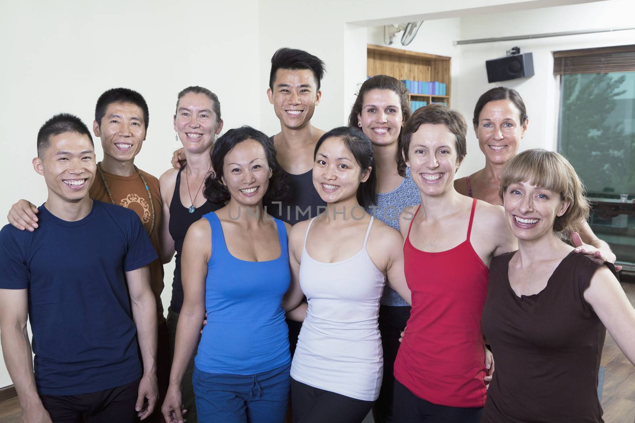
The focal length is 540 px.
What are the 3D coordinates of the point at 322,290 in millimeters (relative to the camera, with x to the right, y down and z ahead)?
(17, 275, 1870)

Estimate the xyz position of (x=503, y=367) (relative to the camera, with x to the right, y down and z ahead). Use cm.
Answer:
(54, 46, 157)

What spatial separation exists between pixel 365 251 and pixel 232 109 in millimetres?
3757

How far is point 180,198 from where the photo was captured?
2516 millimetres

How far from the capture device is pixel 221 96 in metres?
5.17

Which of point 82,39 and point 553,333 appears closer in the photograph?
point 553,333

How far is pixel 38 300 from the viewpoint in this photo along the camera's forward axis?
1880 millimetres

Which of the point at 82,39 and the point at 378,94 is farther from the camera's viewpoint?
the point at 82,39

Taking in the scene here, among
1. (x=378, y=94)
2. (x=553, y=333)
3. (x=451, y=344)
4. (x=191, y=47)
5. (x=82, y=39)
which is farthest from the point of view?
(x=191, y=47)

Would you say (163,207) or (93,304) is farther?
(163,207)

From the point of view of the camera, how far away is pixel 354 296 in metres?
1.84

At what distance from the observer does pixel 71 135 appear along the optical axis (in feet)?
6.41

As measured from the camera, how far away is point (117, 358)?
1.97m

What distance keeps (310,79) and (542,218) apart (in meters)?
1.44

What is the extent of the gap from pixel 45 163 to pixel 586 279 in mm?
1802

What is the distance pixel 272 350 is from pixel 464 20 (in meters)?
7.28

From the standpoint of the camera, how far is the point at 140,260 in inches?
82.5

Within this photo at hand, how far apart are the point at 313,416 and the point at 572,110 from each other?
689 centimetres

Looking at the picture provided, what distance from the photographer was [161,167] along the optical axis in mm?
4619

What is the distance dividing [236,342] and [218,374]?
0.43ft

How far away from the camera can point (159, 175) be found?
15.1 feet

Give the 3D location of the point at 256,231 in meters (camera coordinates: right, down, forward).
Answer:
(-0.24, 0.08, 2.11)

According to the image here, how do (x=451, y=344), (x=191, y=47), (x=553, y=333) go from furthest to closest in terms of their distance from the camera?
(x=191, y=47) > (x=451, y=344) > (x=553, y=333)
